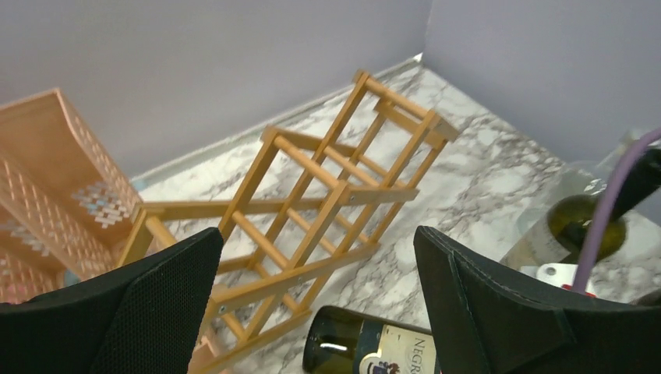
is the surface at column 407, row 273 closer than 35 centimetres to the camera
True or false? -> False.
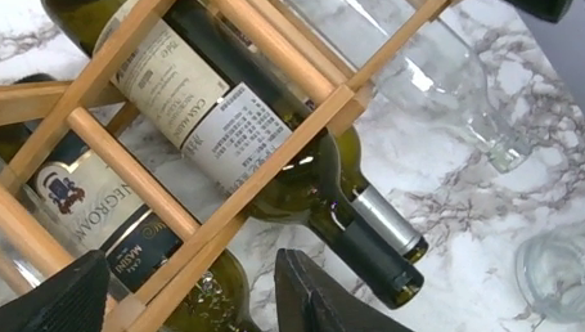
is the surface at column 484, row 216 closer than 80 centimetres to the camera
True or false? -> True.
